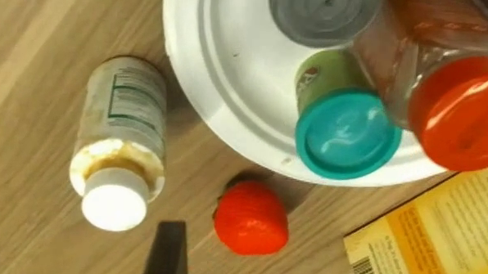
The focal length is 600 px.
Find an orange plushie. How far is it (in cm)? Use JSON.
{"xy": [250, 218], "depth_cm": 34.0}
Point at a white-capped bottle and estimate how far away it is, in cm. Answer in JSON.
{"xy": [125, 107], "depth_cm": 27.3}
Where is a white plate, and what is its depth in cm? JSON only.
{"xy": [220, 55], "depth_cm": 30.2}
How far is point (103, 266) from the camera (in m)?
0.411
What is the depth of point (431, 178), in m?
0.379
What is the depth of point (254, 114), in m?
0.324
